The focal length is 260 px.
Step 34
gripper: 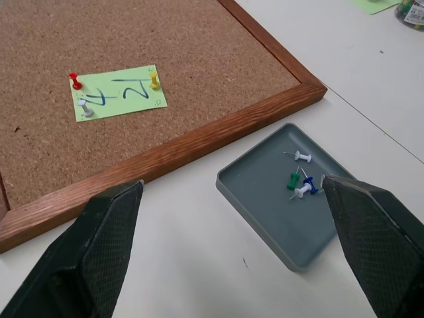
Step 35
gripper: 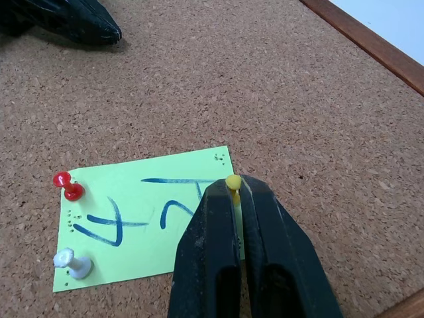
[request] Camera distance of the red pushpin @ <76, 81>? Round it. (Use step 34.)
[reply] I'd say 22 cm.
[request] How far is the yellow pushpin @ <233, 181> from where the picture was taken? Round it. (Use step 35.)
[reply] The depth is 10 cm.
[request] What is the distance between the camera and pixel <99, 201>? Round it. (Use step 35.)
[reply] Approximately 11 cm.
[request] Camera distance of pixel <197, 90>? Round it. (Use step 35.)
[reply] It's about 15 cm away.
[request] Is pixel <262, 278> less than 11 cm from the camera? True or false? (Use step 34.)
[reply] False
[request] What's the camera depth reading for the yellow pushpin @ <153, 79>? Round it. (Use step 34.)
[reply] Estimated at 24 cm.
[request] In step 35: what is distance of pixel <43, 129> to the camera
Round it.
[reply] I'd say 14 cm.
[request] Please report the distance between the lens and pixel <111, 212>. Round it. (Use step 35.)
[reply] Roughly 11 cm from the viewpoint.
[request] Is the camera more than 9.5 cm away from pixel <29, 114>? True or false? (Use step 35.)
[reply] True
